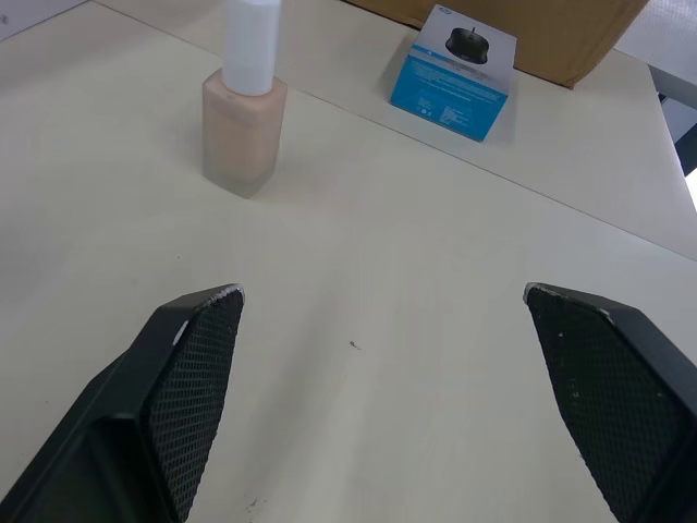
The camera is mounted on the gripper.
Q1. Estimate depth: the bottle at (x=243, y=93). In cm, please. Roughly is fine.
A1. 21 cm

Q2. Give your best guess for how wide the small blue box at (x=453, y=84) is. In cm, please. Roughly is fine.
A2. 8 cm

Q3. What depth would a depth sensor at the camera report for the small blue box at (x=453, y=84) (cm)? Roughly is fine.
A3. 32 cm

